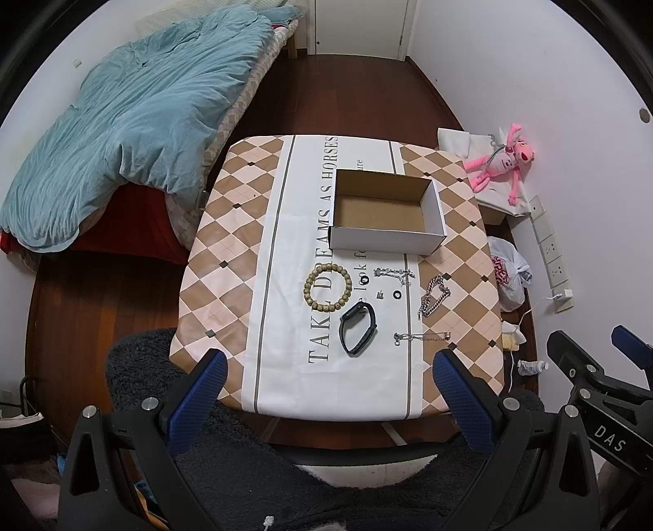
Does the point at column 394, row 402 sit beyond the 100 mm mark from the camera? Yes
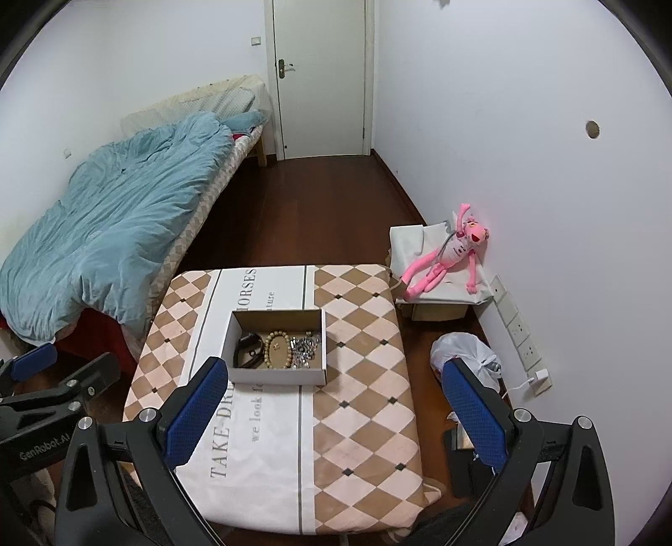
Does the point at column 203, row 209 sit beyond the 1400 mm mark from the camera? No
